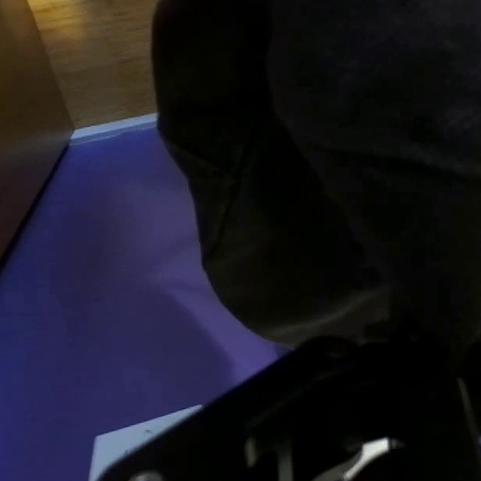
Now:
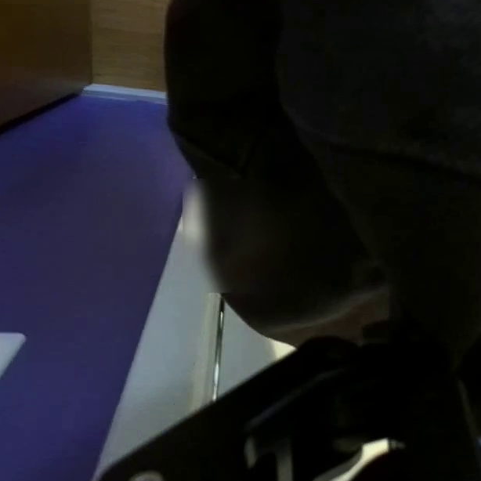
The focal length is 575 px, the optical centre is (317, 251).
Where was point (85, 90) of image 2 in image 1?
[72, 139]
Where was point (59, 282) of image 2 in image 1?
[190, 345]
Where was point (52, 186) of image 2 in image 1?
[115, 252]
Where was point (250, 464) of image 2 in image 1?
on the gripper
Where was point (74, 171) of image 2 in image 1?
[124, 230]
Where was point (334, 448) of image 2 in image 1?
on the gripper
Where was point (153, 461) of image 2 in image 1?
on the gripper
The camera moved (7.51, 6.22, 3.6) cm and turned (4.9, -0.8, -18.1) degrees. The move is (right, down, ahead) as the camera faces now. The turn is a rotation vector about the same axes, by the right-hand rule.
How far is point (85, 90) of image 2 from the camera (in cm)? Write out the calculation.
Match in image 1: (72, 139)
Lens distortion: small
Corrected for the turn = (72, 139) rotated by (-4.9, 0.8, 18.1) degrees = (124, 122)
Parallax in x = 124 − 85 = 39 px
Pixels from centre = 124 − 317 = -193 px
Depth = (focal length × move right − pixels from centre × move ahead) ÷ parallax = (575 × 7.51 − (-193) × 3.6) ÷ 39 = (4318.25 − (-694.8)) ÷ 39 = 5013.05 ÷ 39 = 128.5 cm
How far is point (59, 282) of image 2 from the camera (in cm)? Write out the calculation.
Match in image 1: (190, 345)
Lens distortion: small
Corrected for the turn = (190, 345) rotated by (-4.9, 0.8, 18.1) degrees = (166, 351)
Parallax in x = 166 − 59 = 107 px
Pixels from centre = 166 − 317 = -151 px
Depth = (focal length × move right − pixels from centre × move ahead) ÷ parallax = (575 × 7.51 − (-151) × 3.6) ÷ 107 = (4318.25 − (-543.6)) ÷ 107 = 4861.85 ÷ 107 = 45.4 cm
